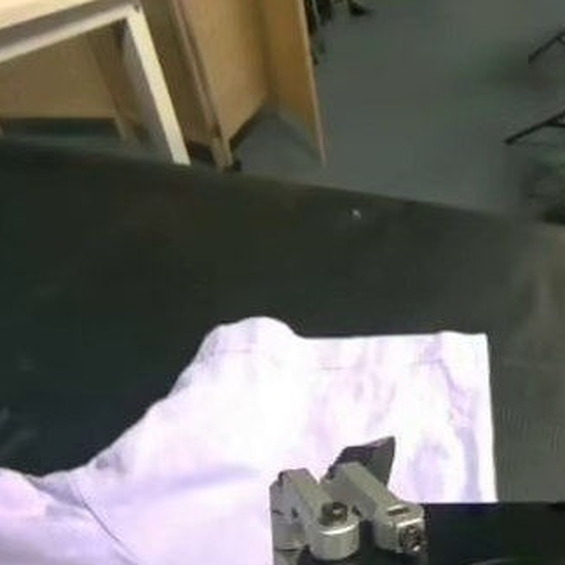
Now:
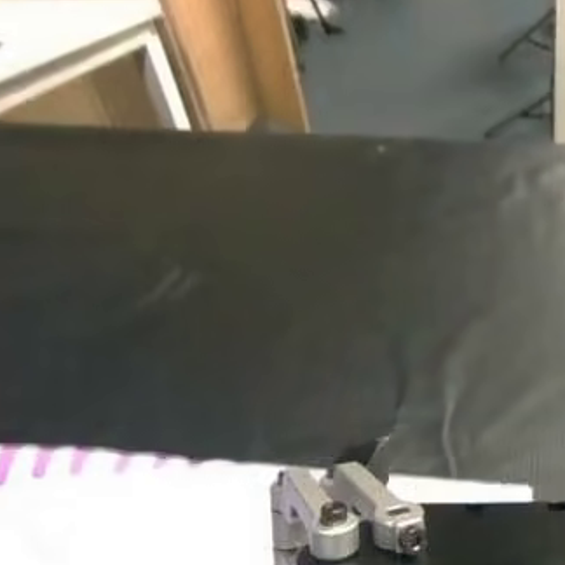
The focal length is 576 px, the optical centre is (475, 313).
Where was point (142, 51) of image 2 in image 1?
[121, 25]
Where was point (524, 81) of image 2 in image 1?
[553, 87]
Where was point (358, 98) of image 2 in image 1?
[378, 88]
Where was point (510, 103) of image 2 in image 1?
[536, 112]
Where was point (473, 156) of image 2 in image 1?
[483, 239]
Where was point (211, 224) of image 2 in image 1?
[90, 321]
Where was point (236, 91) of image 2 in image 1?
[245, 67]
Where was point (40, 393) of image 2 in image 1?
out of view
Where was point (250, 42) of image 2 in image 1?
[266, 20]
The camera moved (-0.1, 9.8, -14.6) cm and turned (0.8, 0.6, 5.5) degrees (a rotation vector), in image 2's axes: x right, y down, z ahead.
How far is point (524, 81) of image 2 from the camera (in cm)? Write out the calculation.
Match in image 1: (553, 87)
Lens distortion: small
Without the rotation = (553, 87) rotated by (-0.8, -0.6, -5.5) degrees = (525, 90)
Shift in y = 90 - 81 = 9 px, too small to triangulate
Depth by eye ≈ 288.6 cm
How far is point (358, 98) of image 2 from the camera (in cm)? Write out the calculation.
Match in image 1: (378, 88)
Lens distortion: small
Without the rotation = (378, 88) rotated by (-0.8, -0.6, -5.5) degrees = (352, 107)
Shift in y = 107 - 98 = 9 px, too small to triangulate
Depth by eye ≈ 281.8 cm
